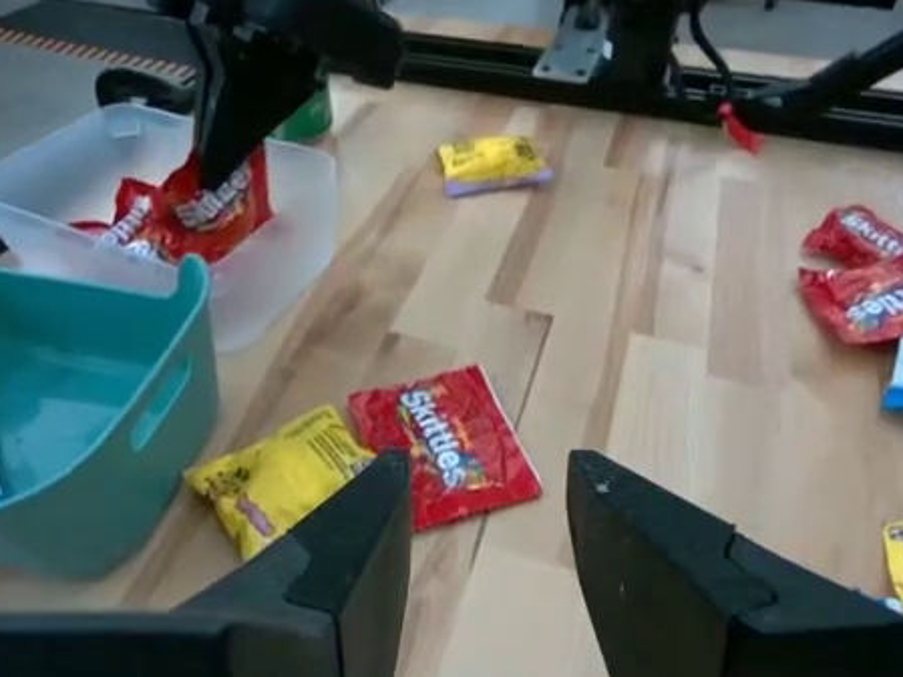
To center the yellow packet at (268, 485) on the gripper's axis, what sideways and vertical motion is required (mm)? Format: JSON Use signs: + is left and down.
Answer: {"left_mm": 81, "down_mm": 88}
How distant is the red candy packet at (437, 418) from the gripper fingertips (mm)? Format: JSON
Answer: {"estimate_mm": 211}
